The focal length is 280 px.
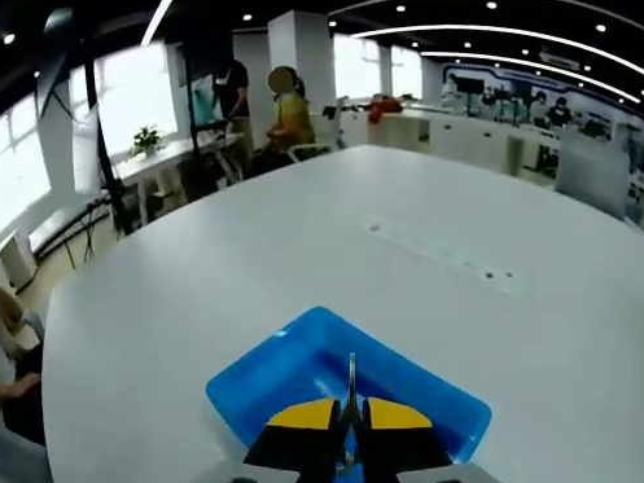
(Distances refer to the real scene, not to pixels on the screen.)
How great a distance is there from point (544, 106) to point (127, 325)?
5567 mm

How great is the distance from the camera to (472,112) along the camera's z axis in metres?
4.297

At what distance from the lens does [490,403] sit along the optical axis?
6.80 inches

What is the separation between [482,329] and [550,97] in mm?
5399

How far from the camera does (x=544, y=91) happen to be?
3.080 meters

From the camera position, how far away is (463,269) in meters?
0.335

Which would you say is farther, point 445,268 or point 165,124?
point 165,124

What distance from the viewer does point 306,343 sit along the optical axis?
235 millimetres

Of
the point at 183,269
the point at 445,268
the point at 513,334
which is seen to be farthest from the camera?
the point at 183,269

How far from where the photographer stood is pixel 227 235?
0.489 metres

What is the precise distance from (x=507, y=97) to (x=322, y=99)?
11.200ft

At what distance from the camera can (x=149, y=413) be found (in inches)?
7.54

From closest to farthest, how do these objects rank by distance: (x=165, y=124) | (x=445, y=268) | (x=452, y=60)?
(x=445, y=268)
(x=165, y=124)
(x=452, y=60)

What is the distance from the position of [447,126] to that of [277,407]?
2.617m

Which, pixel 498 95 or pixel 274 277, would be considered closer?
pixel 274 277

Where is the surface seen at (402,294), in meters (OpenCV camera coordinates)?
(0.095, 0.062, 0.310)

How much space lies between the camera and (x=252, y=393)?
7.82 inches

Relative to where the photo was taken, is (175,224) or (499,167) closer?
(175,224)

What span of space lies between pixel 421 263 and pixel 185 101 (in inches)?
178.19

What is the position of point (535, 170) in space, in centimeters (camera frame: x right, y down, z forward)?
(324.9, -120.9, 319.6)

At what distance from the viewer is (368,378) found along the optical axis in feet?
0.691

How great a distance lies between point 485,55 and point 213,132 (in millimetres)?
5602

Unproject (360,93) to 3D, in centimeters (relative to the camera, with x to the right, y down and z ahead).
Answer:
(74.7, -315.4, 517.7)
